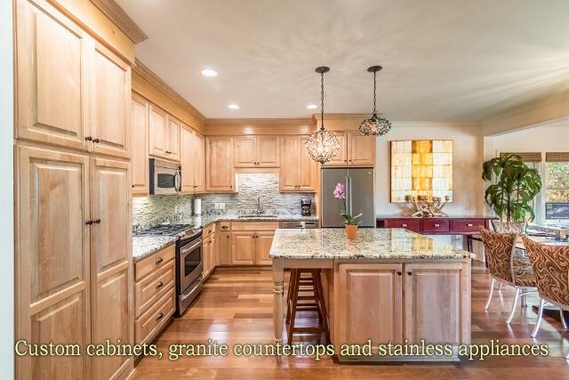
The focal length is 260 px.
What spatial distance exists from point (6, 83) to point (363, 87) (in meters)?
3.03

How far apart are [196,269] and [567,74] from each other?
15.5 feet

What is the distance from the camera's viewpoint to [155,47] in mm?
2201

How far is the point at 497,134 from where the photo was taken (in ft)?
15.0

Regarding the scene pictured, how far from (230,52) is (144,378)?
8.90 ft

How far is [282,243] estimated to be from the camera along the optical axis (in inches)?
95.1

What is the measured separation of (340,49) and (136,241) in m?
2.59

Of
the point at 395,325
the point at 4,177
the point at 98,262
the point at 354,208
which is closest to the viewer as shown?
the point at 4,177

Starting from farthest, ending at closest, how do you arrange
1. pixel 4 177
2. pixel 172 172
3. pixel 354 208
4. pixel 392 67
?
pixel 354 208 > pixel 172 172 > pixel 392 67 > pixel 4 177

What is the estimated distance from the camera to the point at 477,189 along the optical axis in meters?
4.91

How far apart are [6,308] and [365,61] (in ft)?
9.53

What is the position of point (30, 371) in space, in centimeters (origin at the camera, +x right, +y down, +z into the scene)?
(-111, 79, 114)

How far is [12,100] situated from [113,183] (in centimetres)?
72

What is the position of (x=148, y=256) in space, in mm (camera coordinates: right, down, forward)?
(-1146, 563, 2207)

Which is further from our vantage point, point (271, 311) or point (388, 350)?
point (271, 311)

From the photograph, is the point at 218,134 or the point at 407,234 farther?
the point at 218,134

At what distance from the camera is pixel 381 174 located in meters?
4.94

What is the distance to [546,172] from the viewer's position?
489 cm

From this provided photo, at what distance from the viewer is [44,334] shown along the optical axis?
1.22 metres

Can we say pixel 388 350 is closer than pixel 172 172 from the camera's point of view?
Yes

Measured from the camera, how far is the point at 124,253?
1.83 meters

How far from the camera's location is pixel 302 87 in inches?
123

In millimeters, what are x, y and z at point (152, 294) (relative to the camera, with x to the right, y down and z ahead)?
(-1164, 917, 2303)
